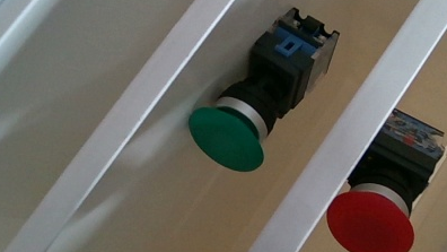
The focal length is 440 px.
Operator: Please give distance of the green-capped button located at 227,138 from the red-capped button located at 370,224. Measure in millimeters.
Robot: Approximately 74 millimeters.
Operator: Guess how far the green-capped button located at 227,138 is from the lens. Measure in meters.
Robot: Approximately 0.192 meters.
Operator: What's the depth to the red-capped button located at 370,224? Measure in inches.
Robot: About 7.6 inches.
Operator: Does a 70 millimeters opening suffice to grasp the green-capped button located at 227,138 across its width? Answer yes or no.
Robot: yes
